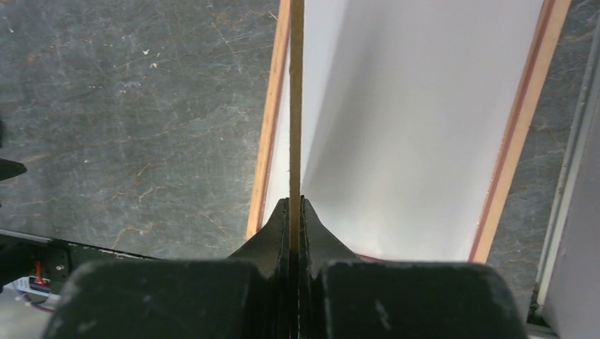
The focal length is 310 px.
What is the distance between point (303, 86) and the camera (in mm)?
451

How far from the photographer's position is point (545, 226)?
40.2 centimetres

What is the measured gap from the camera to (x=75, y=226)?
0.571m

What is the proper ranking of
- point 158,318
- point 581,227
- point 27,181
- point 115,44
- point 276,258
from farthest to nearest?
1. point 27,181
2. point 115,44
3. point 581,227
4. point 276,258
5. point 158,318

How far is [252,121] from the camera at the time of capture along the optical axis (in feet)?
1.515

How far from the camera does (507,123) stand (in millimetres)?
388

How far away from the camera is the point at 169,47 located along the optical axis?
0.471 metres

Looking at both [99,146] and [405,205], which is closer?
[405,205]

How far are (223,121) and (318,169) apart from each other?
165 mm

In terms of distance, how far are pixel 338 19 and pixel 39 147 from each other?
1.887 ft

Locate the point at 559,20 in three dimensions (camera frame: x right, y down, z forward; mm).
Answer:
(308, -177, 358)

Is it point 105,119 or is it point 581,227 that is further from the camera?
point 105,119

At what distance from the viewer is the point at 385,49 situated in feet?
1.330

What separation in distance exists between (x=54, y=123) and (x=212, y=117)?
31.0cm

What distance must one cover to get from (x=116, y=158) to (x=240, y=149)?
0.759 ft

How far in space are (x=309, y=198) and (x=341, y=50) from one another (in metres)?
0.215

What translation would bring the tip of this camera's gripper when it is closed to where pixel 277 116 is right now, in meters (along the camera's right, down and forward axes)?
(-0.030, -0.096, 0.300)

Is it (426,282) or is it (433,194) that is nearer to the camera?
(426,282)

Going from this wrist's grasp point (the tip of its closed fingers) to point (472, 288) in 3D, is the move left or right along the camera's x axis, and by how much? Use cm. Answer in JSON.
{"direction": "right", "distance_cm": 2.0}

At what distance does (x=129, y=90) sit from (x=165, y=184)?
0.164 m

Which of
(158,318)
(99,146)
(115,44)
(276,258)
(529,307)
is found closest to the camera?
(158,318)

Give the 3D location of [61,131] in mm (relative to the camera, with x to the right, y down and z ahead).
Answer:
(-425, -70, 542)

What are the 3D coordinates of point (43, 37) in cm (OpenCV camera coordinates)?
(-43.4, -22.8, 51.7)

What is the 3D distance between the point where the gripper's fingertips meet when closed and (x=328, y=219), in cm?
32.0

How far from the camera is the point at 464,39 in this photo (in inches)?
15.11

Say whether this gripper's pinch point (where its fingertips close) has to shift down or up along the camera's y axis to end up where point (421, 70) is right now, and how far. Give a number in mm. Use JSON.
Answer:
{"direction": "up", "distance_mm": 149}

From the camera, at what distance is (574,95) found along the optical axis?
37.2 centimetres
